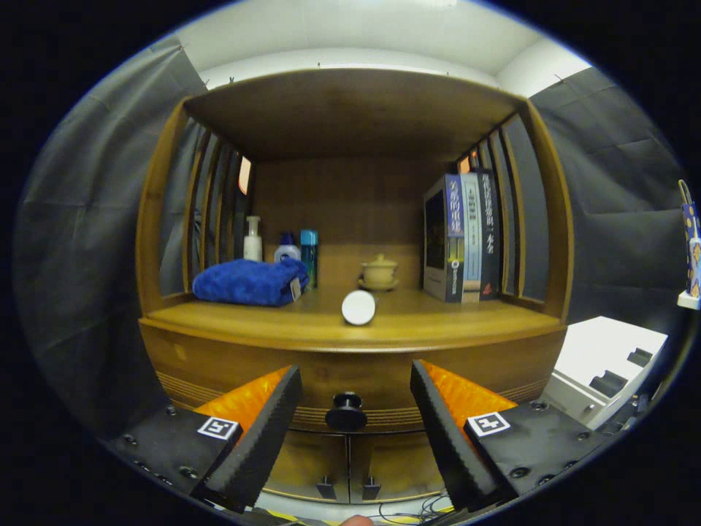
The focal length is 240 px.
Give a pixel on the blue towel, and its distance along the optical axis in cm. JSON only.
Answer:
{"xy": [248, 281], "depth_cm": 35.8}

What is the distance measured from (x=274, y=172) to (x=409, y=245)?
0.45 meters

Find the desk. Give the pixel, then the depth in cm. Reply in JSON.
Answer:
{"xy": [438, 324], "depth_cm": 27.5}

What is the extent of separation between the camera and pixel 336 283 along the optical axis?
627 millimetres

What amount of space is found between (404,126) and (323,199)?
0.998ft

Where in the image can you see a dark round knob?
[346, 411]

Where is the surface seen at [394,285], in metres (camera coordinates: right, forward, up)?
(0.101, 0.538, -0.058)

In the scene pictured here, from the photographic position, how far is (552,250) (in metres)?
0.25

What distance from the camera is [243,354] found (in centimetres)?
23.9

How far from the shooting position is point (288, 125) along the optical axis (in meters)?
0.43

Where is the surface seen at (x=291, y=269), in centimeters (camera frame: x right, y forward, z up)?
(-11.1, 44.3, -1.4)

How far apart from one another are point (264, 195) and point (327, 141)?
0.25 metres

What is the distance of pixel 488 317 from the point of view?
28.6 centimetres

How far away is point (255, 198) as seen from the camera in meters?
0.63

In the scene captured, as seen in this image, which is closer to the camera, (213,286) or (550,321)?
(550,321)

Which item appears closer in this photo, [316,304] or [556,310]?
[556,310]

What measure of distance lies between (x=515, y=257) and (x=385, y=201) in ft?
1.23

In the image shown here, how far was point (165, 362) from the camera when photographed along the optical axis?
0.806 feet

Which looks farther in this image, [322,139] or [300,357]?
[322,139]

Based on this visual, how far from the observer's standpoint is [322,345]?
0.23 m
